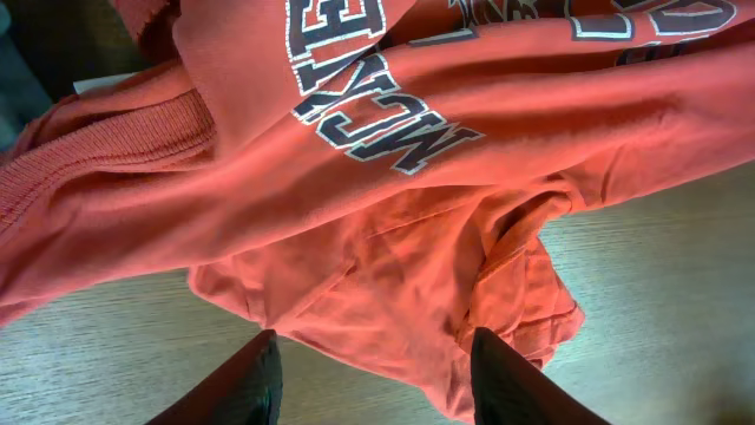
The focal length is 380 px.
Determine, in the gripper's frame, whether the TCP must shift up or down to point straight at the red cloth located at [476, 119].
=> Up.
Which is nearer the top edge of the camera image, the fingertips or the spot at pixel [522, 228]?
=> The spot at pixel [522, 228].
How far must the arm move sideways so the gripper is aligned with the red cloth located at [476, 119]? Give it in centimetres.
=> Right 4.7cm.
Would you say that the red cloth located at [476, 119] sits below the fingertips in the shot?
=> No.
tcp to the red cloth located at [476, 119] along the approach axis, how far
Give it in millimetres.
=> 114mm.
